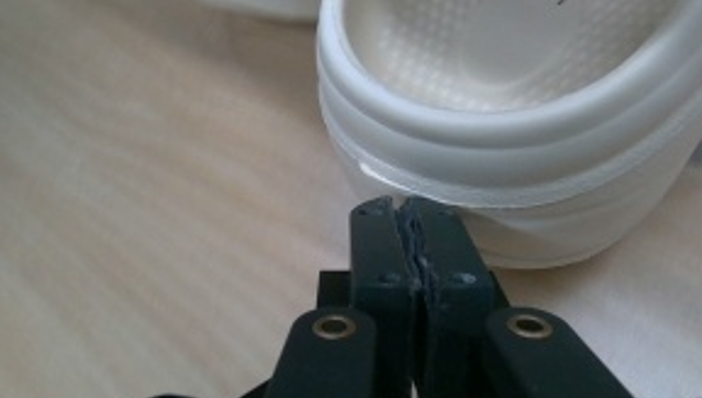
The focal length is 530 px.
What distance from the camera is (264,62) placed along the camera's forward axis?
203 millimetres

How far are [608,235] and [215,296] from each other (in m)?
0.111

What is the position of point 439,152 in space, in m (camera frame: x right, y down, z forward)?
(0.016, -0.008, 0.094)

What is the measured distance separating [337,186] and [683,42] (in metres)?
0.104

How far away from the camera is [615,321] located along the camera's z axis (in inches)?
5.12

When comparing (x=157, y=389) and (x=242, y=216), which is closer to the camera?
(x=157, y=389)

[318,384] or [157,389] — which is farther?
[157,389]

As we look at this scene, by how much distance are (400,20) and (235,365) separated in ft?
0.337

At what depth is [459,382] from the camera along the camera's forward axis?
0.077 m

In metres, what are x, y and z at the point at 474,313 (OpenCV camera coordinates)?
(0.018, 0.016, 0.075)

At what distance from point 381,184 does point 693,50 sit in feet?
0.196

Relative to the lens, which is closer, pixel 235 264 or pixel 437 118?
pixel 437 118

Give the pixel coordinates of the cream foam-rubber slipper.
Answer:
[525, 81]

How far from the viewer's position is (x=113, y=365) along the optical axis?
160mm

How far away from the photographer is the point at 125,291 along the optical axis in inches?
6.74

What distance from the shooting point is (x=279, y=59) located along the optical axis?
20.2 cm

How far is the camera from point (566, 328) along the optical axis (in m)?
0.071

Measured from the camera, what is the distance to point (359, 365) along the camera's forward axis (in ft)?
0.207
